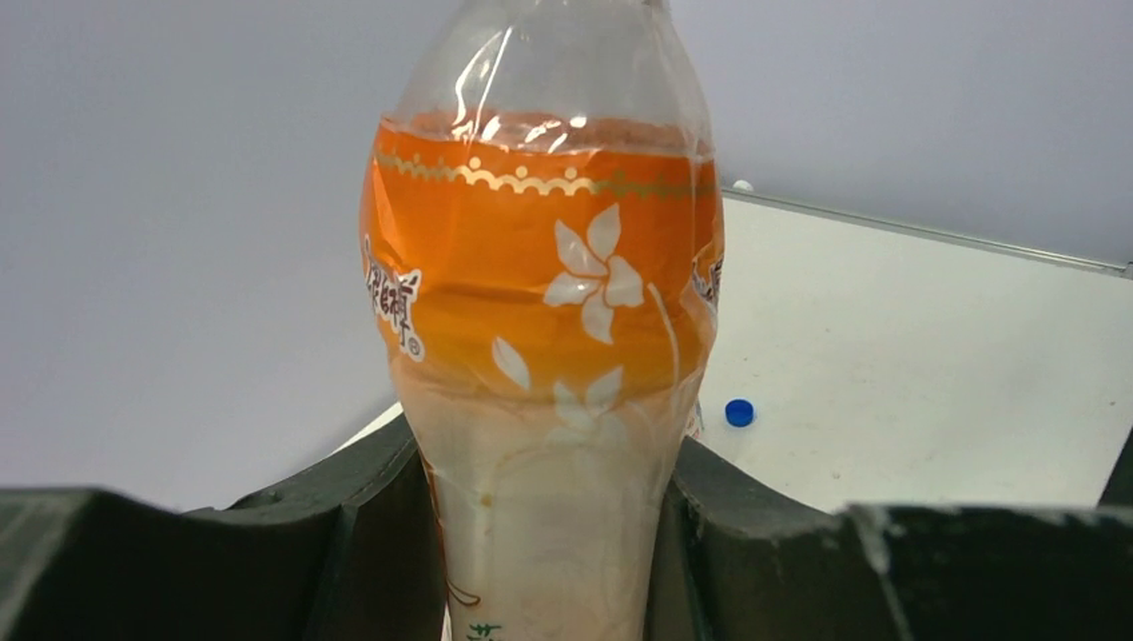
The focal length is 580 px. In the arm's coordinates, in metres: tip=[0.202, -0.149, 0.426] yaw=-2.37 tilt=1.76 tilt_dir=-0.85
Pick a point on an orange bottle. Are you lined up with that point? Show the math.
Orange bottle: pixel (544, 223)
Spot straight below the gripper: below the image
Offset right in the image ≈ 0.022 m
Offset up in the image ≈ -0.049 m (measured parallel to the ground, though from here the point appears above the landing spot)
Image right, in the arm's axes = (cos(yaw), sin(yaw)) = (cos(-2.37), sin(-2.37)) = (-0.717, -0.697)
Image up, in the arm's axes = (-sin(yaw), cos(yaw)) = (0.697, -0.717)
Move = offset right * image right + offset up * image up = 0.022 * (-0.717, -0.697) + (-0.049) * (0.697, -0.717) = (-0.050, 0.020) m
Goal = tip + move = (0.202, -0.149) + (-0.050, 0.020) = (0.152, -0.129) m
Length of the move = sqrt((-0.050)^2 + 0.020^2) = 0.054 m
Lined up (within 0.02 m)? 0.054 >= 0.02, so no
